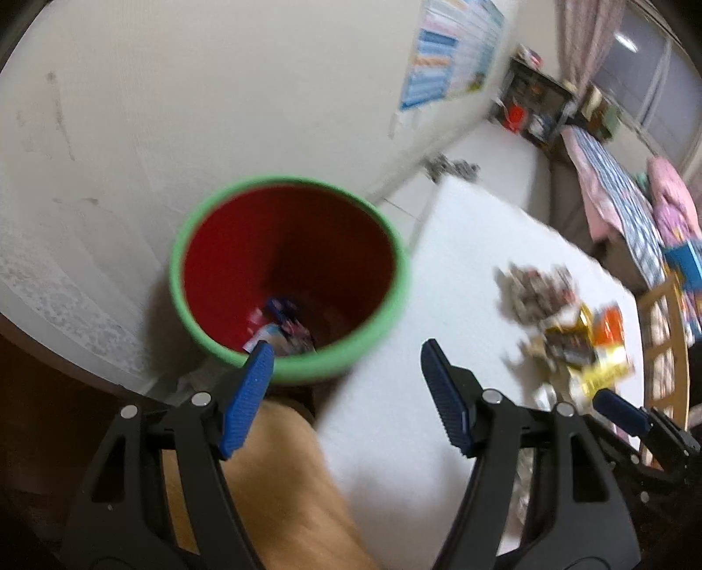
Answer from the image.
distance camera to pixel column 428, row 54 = 59.9 centimeters.
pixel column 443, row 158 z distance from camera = 119.6 centimeters.
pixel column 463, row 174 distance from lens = 120.1 centimeters.
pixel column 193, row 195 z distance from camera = 35.5 centimeters.
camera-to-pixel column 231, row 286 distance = 36.6 centimeters.
